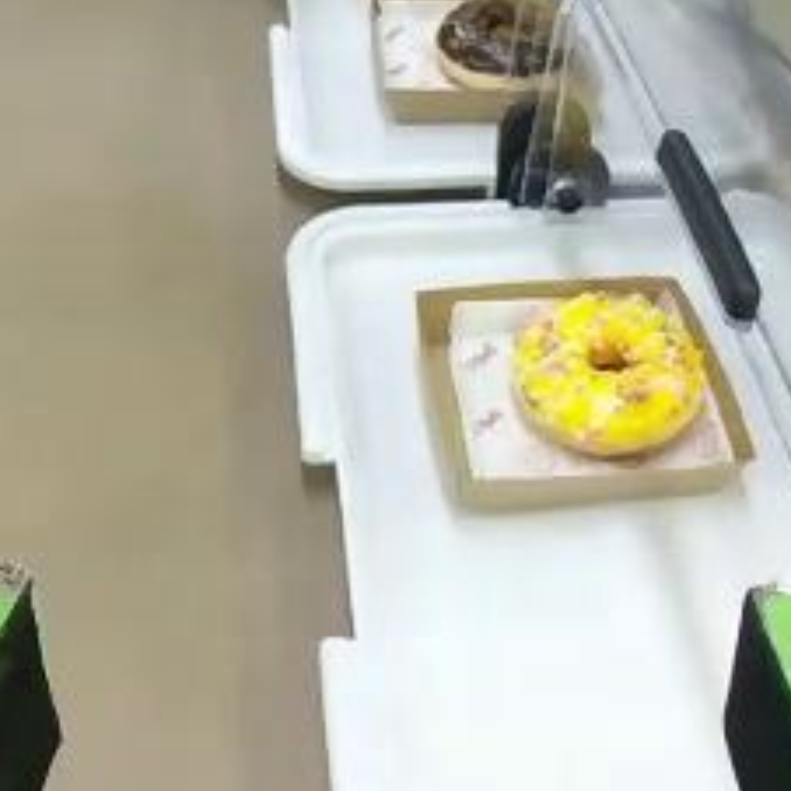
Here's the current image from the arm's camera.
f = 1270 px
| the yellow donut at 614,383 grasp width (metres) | 0.09 |
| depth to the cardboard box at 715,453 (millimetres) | 584 |
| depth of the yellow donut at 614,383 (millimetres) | 594 |
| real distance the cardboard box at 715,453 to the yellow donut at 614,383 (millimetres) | 60 |
